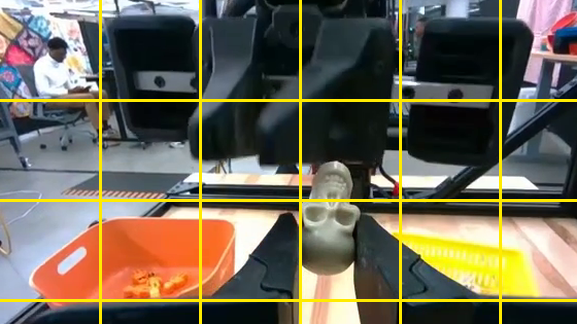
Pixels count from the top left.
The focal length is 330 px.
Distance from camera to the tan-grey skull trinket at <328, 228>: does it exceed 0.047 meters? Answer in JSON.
{"result": true}
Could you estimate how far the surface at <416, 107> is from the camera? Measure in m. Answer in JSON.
{"result_m": 0.16}
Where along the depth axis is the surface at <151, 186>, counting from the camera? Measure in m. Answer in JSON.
{"result_m": 2.94}
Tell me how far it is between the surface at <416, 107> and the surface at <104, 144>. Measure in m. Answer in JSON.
{"result_m": 4.73}
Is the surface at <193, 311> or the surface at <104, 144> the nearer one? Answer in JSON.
{"result": "surface at <193, 311>"}
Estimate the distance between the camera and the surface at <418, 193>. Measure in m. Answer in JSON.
{"result_m": 0.60}
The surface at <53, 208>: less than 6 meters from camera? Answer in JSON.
{"result": true}
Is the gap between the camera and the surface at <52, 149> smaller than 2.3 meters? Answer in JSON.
{"result": false}
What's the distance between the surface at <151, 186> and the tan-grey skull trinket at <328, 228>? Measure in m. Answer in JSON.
{"result_m": 3.10}
